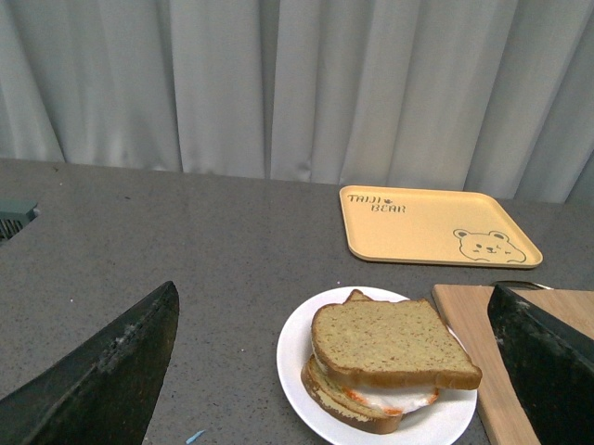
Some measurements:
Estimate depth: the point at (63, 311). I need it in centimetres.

44.4 cm

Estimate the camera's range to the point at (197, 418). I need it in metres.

0.343 m

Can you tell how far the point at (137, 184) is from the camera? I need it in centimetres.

72.6 cm

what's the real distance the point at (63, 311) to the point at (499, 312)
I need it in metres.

0.489 m

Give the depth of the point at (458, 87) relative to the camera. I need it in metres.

0.647 m

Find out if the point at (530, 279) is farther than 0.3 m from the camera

yep

